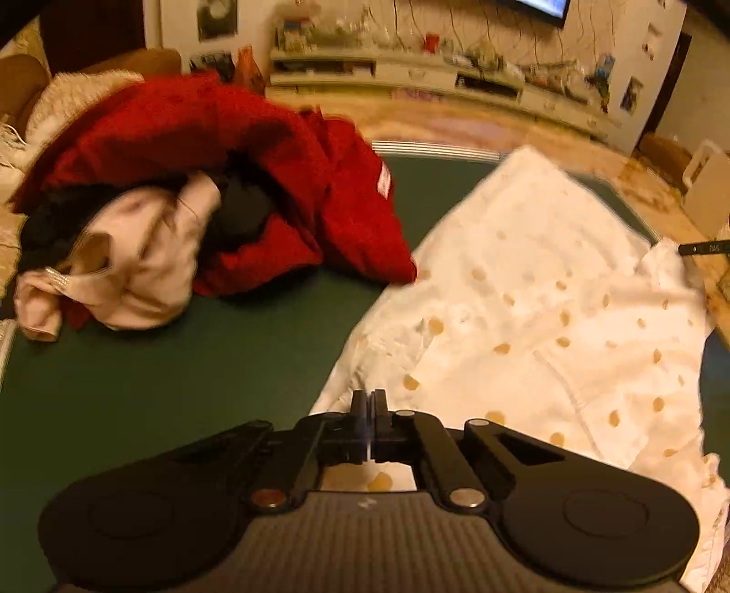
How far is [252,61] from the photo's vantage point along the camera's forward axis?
59.94 inches

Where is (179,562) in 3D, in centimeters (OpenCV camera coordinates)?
(-3.1, 4.1, 3.6)

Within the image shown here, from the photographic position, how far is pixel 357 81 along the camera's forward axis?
161.9 cm

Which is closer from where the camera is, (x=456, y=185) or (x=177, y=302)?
(x=177, y=302)

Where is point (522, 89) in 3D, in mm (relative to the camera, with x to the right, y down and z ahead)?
(979, -1435, 1724)

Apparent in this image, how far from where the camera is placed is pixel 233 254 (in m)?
0.219

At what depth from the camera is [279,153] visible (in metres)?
0.212

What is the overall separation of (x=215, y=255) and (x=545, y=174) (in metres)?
0.443

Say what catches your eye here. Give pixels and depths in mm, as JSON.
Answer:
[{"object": "white dotted garment", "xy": [539, 292], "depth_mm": 263}, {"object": "red garment", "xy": [256, 151], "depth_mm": 206}, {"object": "green desk", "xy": [192, 365], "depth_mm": 199}]

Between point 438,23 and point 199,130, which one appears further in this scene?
point 438,23

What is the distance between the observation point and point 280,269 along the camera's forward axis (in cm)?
22.4

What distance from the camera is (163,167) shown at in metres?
0.183

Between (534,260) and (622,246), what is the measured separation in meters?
0.184

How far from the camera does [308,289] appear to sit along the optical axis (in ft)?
0.818

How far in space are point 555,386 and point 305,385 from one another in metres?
0.158

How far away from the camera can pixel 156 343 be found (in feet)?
0.668

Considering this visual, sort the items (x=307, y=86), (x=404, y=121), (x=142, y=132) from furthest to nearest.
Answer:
(x=307, y=86), (x=404, y=121), (x=142, y=132)

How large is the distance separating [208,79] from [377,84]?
6.058 feet
